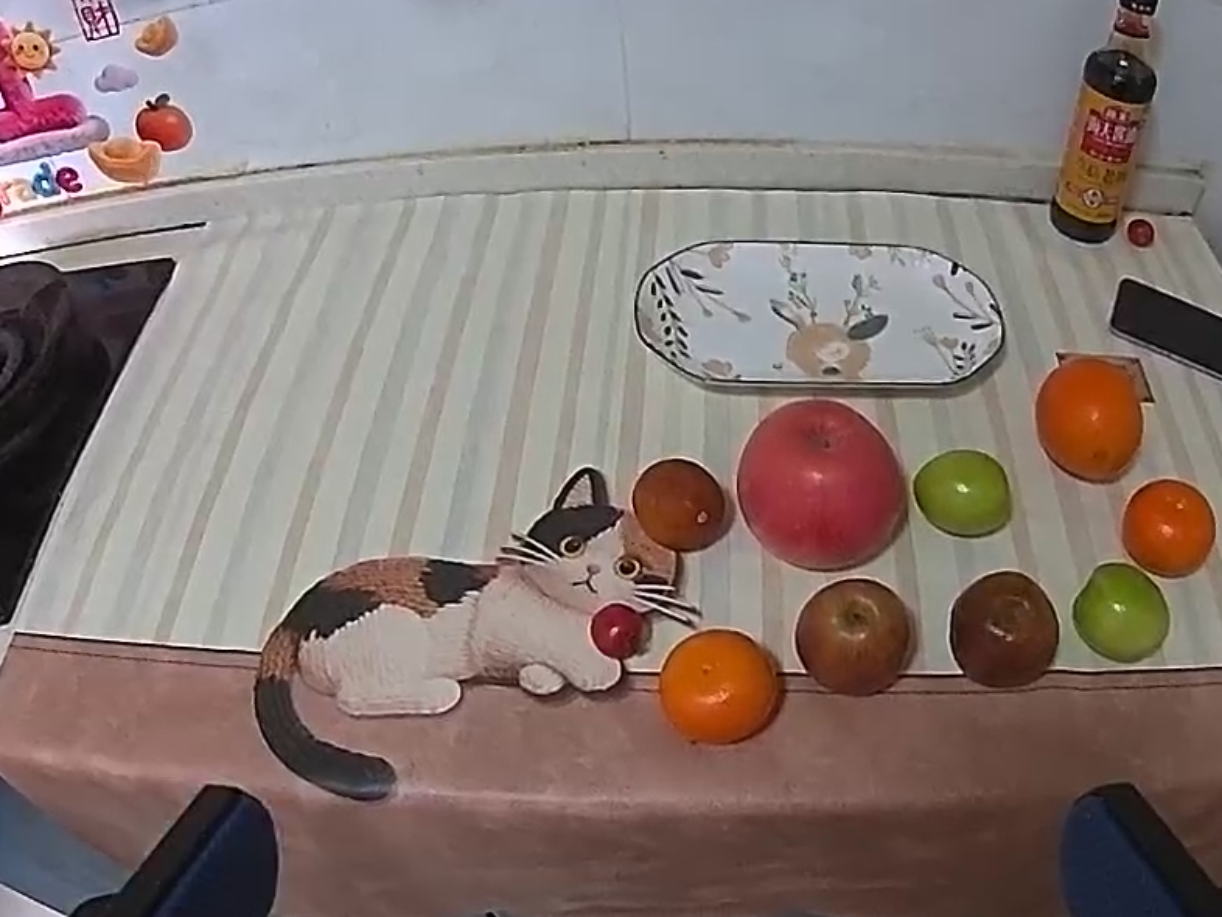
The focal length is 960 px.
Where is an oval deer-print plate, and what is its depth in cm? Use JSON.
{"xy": [956, 366], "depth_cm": 67.4}
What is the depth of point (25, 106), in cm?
73.2
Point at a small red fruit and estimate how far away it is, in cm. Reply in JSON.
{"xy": [1138, 233], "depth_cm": 77.1}
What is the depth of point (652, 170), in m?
0.820
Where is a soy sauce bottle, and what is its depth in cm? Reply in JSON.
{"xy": [1107, 125], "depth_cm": 68.0}
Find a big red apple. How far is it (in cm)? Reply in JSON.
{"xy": [820, 485], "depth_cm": 54.7}
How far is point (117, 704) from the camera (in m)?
0.544
